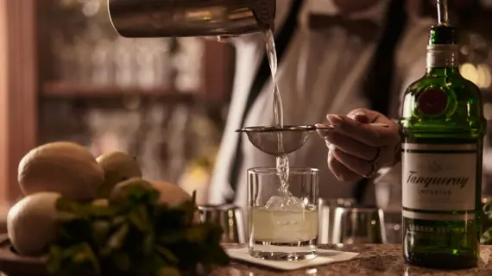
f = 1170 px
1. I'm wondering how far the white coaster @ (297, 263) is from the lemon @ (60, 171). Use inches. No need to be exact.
About 11 inches
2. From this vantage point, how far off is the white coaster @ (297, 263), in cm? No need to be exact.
About 131 centimeters
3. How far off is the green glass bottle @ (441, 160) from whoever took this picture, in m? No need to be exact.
About 1.27 meters
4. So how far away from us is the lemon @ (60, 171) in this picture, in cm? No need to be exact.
About 120 centimeters
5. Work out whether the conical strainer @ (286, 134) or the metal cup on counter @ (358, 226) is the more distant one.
The metal cup on counter
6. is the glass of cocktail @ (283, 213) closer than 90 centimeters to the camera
No
